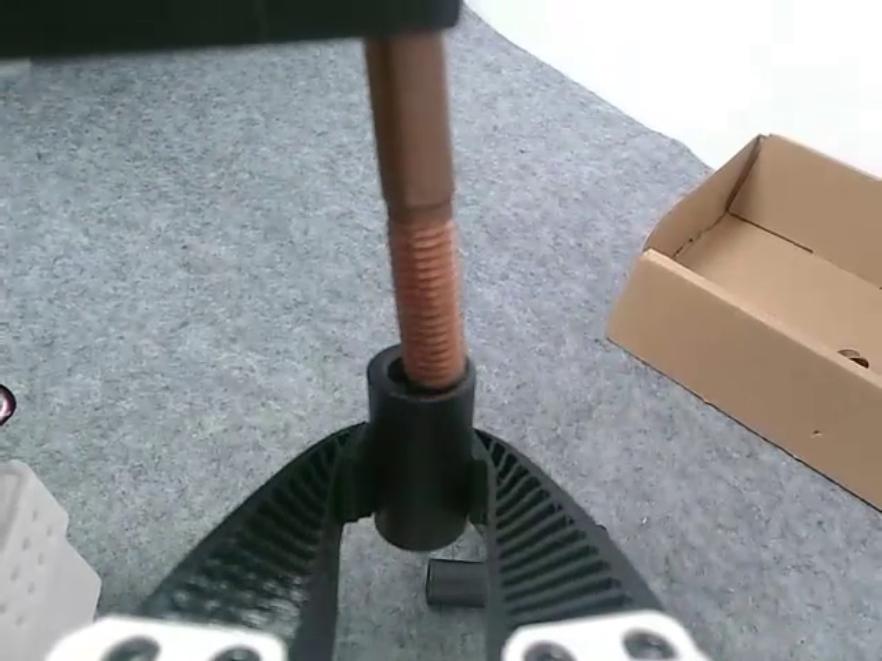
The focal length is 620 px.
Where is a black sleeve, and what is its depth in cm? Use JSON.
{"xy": [419, 413], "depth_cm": 10.9}
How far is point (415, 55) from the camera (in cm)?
8.2
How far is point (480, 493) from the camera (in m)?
0.119
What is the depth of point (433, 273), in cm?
10.0
